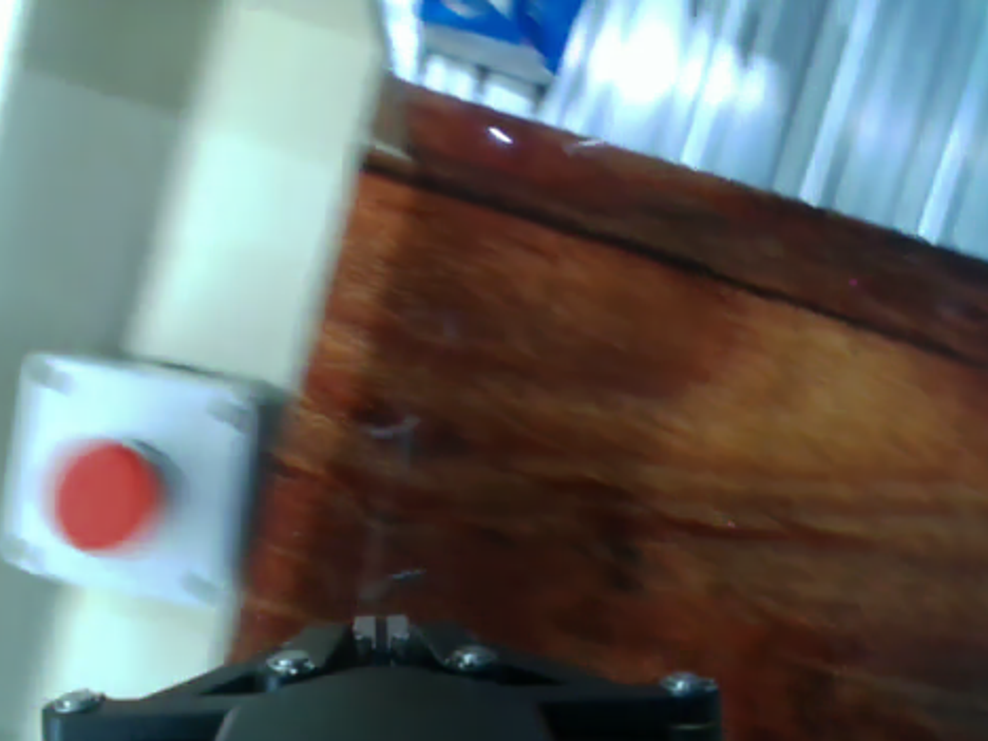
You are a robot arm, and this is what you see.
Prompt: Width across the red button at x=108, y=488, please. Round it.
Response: The span of the red button at x=108, y=488 from edge to edge is 3 centimeters.

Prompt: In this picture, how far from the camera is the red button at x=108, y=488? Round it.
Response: The distance from the camera to the red button at x=108, y=488 is 28 centimeters.

